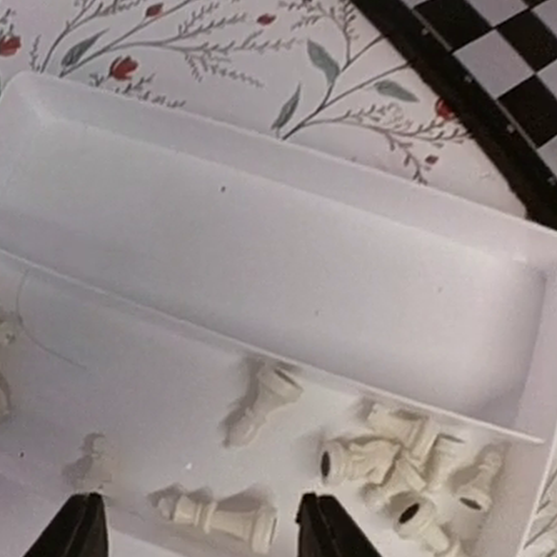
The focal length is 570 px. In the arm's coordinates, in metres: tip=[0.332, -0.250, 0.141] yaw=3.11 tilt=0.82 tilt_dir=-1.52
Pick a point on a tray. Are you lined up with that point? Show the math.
Tray: at (224, 222)
Going straight down, the gripper lands at: (231, 478)
Gap right in the image: about -0.002 m
Gap up in the image: about 0.108 m
Image right, in the arm's axes = (cos(yaw), sin(yaw)) = (cos(3.11), sin(3.11)) = (-1.000, 0.032)
Image up, in the arm's axes = (-sin(yaw), cos(yaw)) = (-0.032, -1.000)
Move = gap right * image right + gap up * image up = -0.002 * (-1.000, 0.032) + 0.108 * (-0.032, -1.000) = (-0.001, -0.108) m
Goal = tip + move = (0.332, -0.250) + (-0.001, -0.108) = (0.331, -0.358) m
Length of the move = sqrt((-0.001)^2 + (-0.108)^2) = 0.108 m
Lined up (within 0.02 m)? 0.108 >= 0.02, so no
